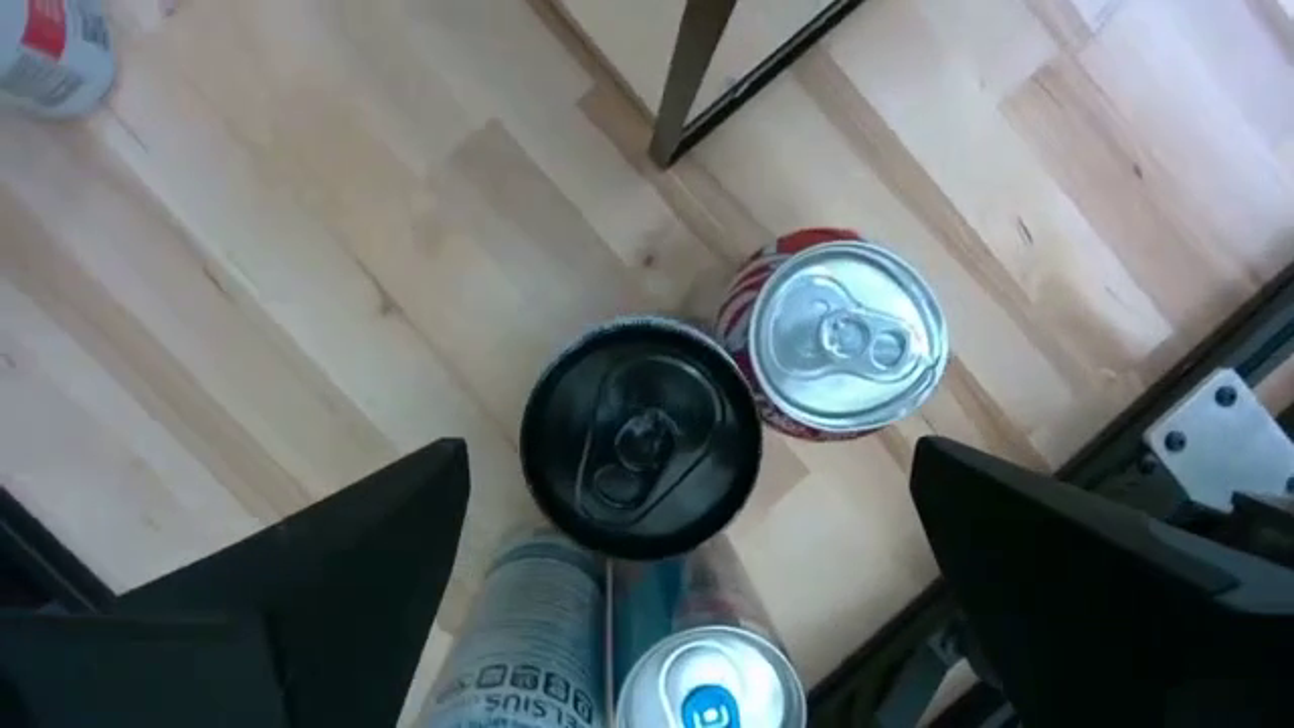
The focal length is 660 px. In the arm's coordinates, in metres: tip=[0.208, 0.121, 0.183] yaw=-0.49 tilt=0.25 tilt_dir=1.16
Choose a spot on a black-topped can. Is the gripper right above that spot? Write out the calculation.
Black-topped can: at (641, 433)
Spot straight below the gripper: (694, 422)
Error right in the picture ≈ -0.011 m
Error up in the picture ≈ -0.003 m
Picture right, in the arm's axes = (cos(yaw), sin(yaw)) = (cos(-0.49), sin(-0.49)) = (0.882, -0.471)
Picture up, in the arm's axes = (-sin(yaw), cos(yaw)) = (0.471, 0.882)
Move = error right × picture right + error up × picture up = -0.011 × (0.882, -0.471) + (-0.003) × (0.471, 0.882) = (-0.011, 0.003) m
Target = tip + move = (0.208, 0.121) + (-0.011, 0.003) = (0.197, 0.124) m
Length of the move = √((-0.011)² + 0.003²) = 0.011 m
Lined up (within 0.02 m)? 0.011 < 0.02, so yes
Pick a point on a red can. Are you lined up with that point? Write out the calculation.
Red can: at (848, 336)
Spot straight below the gripper: (694, 422)
Error right in the picture ≈ 0.043 m
Error up in the picture ≈ 0.016 m
Picture right, in the arm's axes = (cos(yaw), sin(yaw)) = (cos(-0.49), sin(-0.49)) = (0.882, -0.471)
Picture up, in the arm's axes = (-sin(yaw), cos(yaw)) = (0.471, 0.882)
Move = error right × picture right + error up × picture up = 0.043 × (0.882, -0.471) + 0.016 × (0.471, 0.882) = (0.045, -0.006) m
Target = tip + move = (0.208, 0.121) + (0.045, -0.006) = (0.253, 0.115) m
Length of the move = √(0.045² + (-0.006)²) = 0.045 m
Lined up (within 0.02 m)? 0.045 ≥ 0.02, so no
